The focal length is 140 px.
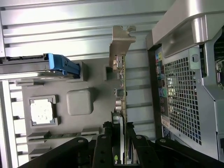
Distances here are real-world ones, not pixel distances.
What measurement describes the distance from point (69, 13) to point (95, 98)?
195 millimetres

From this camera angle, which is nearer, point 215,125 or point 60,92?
point 215,125

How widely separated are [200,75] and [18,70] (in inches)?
7.99

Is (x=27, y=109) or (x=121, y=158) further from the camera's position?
(x=27, y=109)

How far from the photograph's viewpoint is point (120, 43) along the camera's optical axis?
130 millimetres

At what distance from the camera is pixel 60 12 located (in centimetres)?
30.1

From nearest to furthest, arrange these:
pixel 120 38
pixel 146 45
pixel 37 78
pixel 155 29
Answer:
1. pixel 120 38
2. pixel 37 78
3. pixel 155 29
4. pixel 146 45

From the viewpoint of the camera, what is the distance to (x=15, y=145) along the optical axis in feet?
0.999

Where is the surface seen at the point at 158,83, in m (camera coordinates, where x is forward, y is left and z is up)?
(0.283, -0.097, 0.005)

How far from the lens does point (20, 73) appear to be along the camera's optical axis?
0.497 ft

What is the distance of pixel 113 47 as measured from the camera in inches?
5.41

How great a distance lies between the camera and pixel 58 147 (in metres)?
0.091

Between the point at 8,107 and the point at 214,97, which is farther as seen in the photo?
the point at 8,107

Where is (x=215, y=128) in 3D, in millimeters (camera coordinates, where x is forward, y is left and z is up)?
(140, -107, -44)

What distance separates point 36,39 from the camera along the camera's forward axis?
0.988 ft

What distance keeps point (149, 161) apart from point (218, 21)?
5.99 inches

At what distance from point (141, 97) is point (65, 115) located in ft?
0.564

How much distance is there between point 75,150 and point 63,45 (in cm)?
26.2

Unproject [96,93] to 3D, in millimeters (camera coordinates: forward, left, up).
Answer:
(300, 34, -18)

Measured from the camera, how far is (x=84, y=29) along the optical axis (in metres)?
0.303

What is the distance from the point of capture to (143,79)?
0.306m

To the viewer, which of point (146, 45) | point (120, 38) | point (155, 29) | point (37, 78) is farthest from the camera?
point (146, 45)

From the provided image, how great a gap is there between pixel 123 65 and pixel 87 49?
17.6 cm
